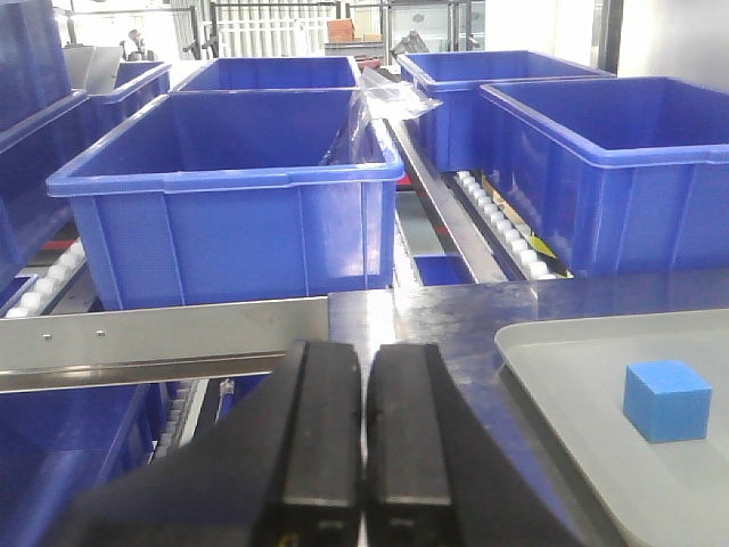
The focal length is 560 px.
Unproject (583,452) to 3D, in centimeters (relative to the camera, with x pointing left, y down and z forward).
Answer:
(-13.6, 12.0, 33.5)

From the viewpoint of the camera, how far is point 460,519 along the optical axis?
6.8cm

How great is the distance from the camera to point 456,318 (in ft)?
1.716

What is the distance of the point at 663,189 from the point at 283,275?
41.1 cm

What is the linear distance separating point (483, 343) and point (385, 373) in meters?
0.392

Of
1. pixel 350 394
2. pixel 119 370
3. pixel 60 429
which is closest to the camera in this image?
pixel 350 394

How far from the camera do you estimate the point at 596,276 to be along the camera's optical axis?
0.637 metres

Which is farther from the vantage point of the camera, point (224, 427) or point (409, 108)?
point (409, 108)

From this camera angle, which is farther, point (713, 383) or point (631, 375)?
point (713, 383)

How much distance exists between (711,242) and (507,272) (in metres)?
0.228

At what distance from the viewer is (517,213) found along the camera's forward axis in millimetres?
863

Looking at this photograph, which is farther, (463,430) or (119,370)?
(119,370)

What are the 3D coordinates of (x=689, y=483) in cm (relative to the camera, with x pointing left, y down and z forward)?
(-18.3, 12.8, 30.9)

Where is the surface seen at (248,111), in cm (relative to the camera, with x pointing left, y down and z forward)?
(17.7, -23.5, 96.8)

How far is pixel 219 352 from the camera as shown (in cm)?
63.0

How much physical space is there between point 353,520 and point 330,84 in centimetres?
137.6

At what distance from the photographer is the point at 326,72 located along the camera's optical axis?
138.0cm

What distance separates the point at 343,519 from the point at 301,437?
0.052 feet

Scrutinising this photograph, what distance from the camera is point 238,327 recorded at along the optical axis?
62.0cm

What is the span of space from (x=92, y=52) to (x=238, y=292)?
0.879 metres

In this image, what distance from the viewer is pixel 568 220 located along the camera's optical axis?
0.670 metres

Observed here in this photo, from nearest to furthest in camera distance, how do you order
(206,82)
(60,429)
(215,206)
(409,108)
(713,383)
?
(713,383)
(215,206)
(409,108)
(60,429)
(206,82)

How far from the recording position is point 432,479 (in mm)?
76
